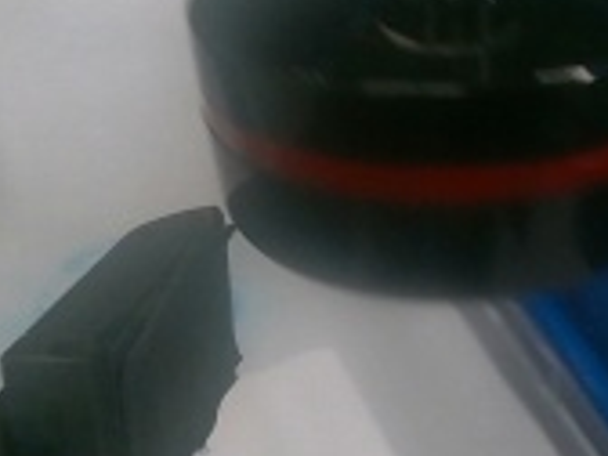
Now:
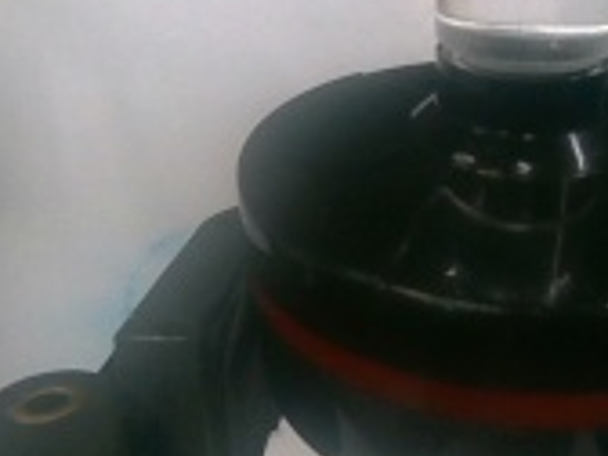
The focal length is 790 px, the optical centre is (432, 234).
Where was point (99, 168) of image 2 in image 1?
[15, 184]
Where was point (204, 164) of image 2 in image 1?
[123, 178]
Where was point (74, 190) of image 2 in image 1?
out of view
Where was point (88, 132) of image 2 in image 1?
[5, 146]
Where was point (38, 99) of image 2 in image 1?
out of view
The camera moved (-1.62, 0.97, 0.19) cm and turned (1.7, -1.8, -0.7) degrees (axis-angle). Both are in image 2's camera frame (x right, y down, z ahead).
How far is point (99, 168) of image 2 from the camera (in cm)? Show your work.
Match in image 1: (15, 184)
Lens distortion: small
Without the rotation = (15, 184) rotated by (-1.7, 1.8, 0.7) degrees = (47, 203)
Shift in x = 47 - 99 = -52 px
Pixels from centre = 47 - 432 = -385 px
Depth = (focal length * move right - pixels from centre * move ahead) / shift = (790 * (-1.62) - (-385) * 0.19) / (-52) = (-1279.8 - (-73.15)) / (-52) = -1206.65 / (-52) = 23.2 cm
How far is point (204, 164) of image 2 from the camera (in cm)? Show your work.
Match in image 1: (123, 178)
Lens distortion: small
Without the rotation = (123, 178) rotated by (-1.7, 1.8, 0.7) degrees = (152, 198)
Shift in x = 152 - 204 = -52 px
Pixels from centre = 152 - 432 = -280 px
Depth = (focal length * move right - pixels from centre * move ahead) / shift = (790 * (-1.62) - (-280) * 0.19) / (-52) = (-1279.8 - (-53.2)) / (-52) = -1226.6 / (-52) = 23.6 cm
